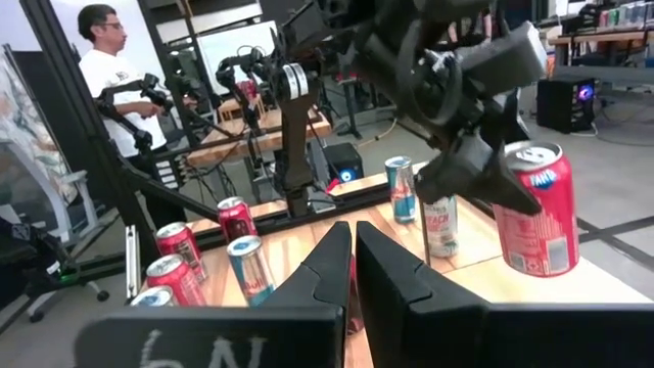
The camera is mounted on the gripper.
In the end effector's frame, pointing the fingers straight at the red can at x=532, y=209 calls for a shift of 158 millimeters to the right and 59 millimeters down.
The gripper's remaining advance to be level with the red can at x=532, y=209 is 151 millimeters.
